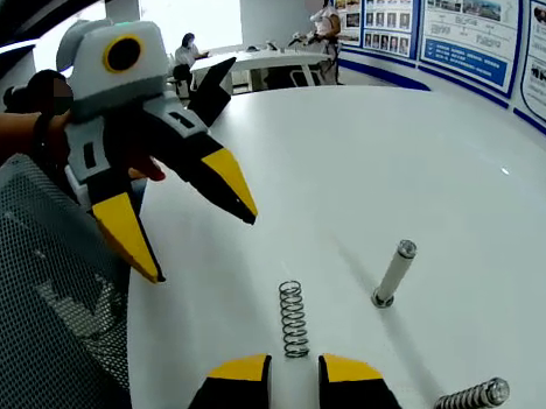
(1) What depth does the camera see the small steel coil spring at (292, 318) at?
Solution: 151 millimeters.
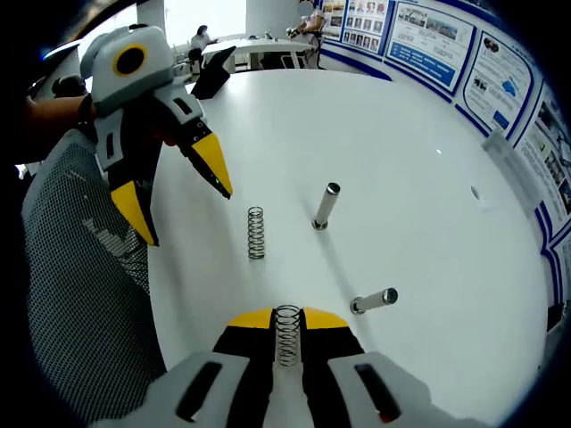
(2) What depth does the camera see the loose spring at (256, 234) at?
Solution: 186 millimeters.
